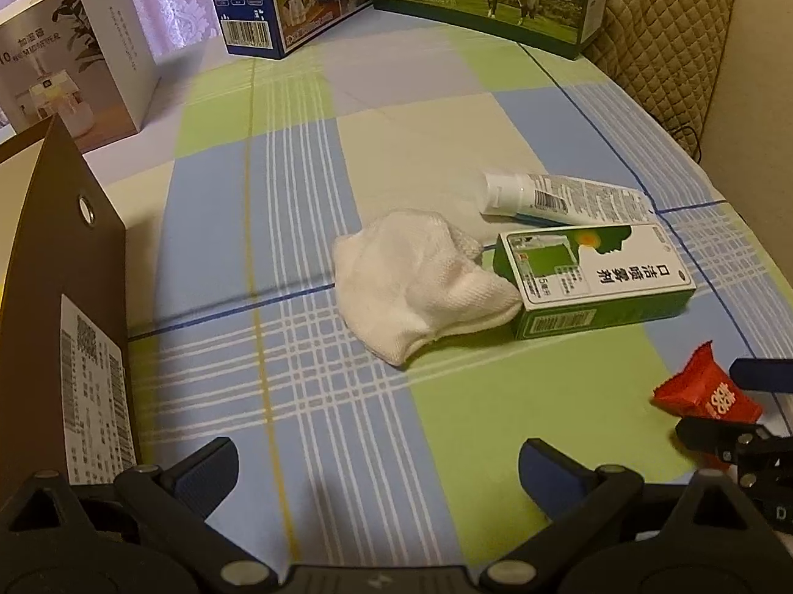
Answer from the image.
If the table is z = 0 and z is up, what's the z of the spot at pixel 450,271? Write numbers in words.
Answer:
five centimetres
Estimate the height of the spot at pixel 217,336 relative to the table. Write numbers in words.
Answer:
zero centimetres
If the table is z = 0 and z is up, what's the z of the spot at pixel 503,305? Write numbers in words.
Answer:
four centimetres
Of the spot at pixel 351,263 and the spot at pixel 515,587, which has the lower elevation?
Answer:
the spot at pixel 351,263
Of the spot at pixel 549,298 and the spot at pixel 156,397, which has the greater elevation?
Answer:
the spot at pixel 549,298
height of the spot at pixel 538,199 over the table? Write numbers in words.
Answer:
two centimetres
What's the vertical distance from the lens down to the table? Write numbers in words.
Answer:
twenty-one centimetres
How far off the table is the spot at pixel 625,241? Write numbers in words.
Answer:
three centimetres
